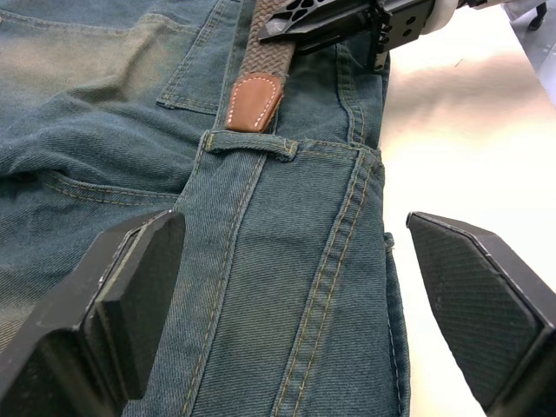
Query: Depth of point [103, 379] from the viewer?
[A] 61 mm [B] 41 mm
Result: [A]
Query: Range to point [202, 329]?
[A] 202 mm [B] 141 mm [C] 99 mm [D] 69 mm
Result: [B]
Query: From this vantage point, how far off is point [120, 289]?
[A] 62 mm [B] 119 mm
Result: [A]
Query: How much distance separates the camera from point [426, 238]?
[A] 57 mm [B] 94 mm
Result: [B]
